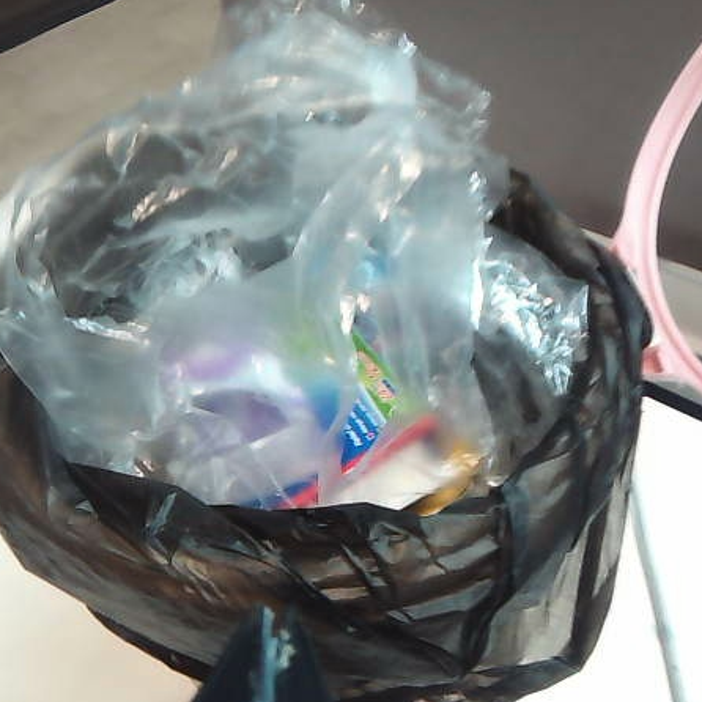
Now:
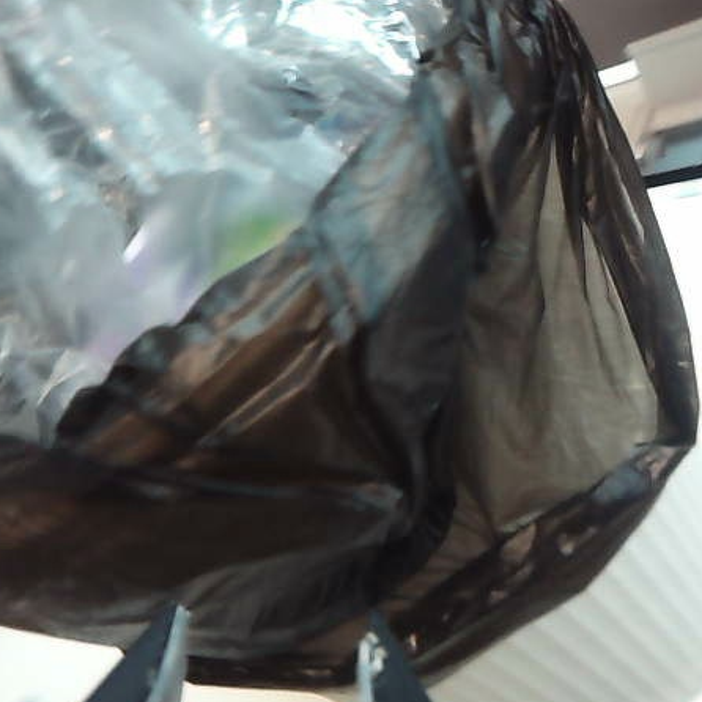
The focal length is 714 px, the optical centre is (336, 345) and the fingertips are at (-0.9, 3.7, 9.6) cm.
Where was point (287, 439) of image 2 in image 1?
[435, 630]
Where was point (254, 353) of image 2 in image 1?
[448, 577]
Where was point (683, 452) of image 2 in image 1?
[571, 669]
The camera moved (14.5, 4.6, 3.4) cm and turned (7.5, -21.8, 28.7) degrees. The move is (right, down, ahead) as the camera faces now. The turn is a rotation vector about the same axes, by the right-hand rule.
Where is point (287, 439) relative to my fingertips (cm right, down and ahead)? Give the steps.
Match in image 1: (435, 630)
Lens distortion: small
Without the rotation = (435, 630) rotated by (-7.5, 21.8, -28.7) degrees = (945, 624)
Parallax in x = 945 − 287 = 658 px
Pixels from centre = 945 − 336 = 609 px
Depth = (focal length × move right − pixels from centre × move ahead) / parallax = (714 × 14.5 − 609 × 3.4) / 658 = (10353 − 2070.6) / 658 = 8282.4 / 658 = 12.6 cm
Right of the camera = (x − centre x) × depth / focal length = (287 − 336) × 12.6 / 714 = -0.9 cm
Down from the camera = (y − centre y) × depth / focal length = (439 − 345) × 12.6 / 714 = 1.7 cm
Offset = (right, down, depth) − fingertips = (-0.9, 1.7, 12.6) − (-0.9, 3.7, 9.6) = (0.0, -2.0, 3.0) cm
Between the fingers? no
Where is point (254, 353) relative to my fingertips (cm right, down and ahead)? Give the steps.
Match in image 1: (448, 577)
Lens distortion: small
Without the rotation = (448, 577) rotated by (-7.5, 21.8, -28.7) degrees = (922, 555)
Parallax in x = 922 − 254 = 668 px
Pixels from centre = 922 − 336 = 586 px
Depth = (focal length × move right − pixels from centre × move ahead) / parallax = (714 × 14.5 − 586 × 3.4) / 668 = (10353 − 1992.4) / 668 = 8360.6 / 668 = 12.5 cm
Right of the camera = (x − centre x) × depth / focal length = (254 − 336) × 12.5 / 714 = -1.4 cm
Down from the camera = (y − centre y) × depth / focal length = (353 − 345) × 12.5 / 714 = 0.1 cm
Offset = (right, down, depth) − fingertips = (-1.4, 0.1, 12.5) − (-0.9, 3.7, 9.6) = (-0.5, -3.6, 2.9) cm
Between the fingers? no
